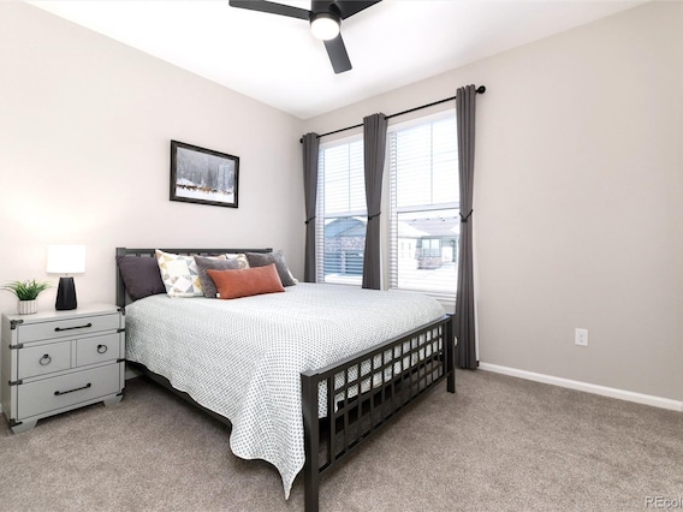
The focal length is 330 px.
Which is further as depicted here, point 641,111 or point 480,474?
point 641,111

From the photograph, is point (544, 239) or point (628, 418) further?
point (544, 239)

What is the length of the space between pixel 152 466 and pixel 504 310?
281cm

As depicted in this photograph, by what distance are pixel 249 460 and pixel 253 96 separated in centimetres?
367

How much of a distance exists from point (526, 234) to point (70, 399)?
142 inches

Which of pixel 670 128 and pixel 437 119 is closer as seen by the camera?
pixel 670 128

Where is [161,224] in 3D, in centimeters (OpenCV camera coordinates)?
(-169, -30, 311)

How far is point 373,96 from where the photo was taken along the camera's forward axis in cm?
383

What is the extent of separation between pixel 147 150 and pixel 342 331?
8.42 feet

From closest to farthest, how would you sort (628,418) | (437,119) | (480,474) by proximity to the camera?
(480,474) → (628,418) → (437,119)

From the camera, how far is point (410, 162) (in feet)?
11.7

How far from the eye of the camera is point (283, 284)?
3337mm

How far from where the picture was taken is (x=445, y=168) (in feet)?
11.0

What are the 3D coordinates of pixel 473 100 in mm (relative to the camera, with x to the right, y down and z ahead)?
(1203, -1421, 3045)

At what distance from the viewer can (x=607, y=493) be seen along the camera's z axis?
4.85 ft

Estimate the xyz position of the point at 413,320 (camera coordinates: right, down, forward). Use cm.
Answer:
(48, 43, 221)

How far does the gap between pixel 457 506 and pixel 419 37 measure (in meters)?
3.19

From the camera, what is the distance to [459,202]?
10.4 ft

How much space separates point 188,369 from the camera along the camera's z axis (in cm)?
191

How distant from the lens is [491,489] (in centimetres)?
150

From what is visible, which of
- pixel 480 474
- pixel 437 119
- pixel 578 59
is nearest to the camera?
pixel 480 474

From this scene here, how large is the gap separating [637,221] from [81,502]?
364 cm

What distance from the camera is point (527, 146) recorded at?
113 inches
